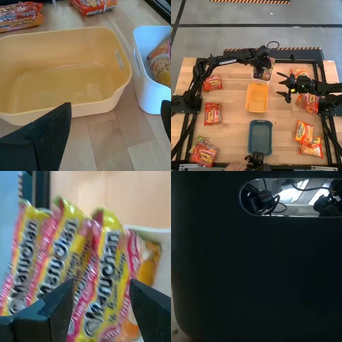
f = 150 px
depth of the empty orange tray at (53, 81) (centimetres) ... 30.2
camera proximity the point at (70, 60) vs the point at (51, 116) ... point at (51, 116)
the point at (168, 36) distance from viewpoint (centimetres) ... 27.1
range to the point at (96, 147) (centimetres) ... 22.0
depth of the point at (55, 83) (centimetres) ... 29.8
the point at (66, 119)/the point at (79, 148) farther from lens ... point at (79, 148)
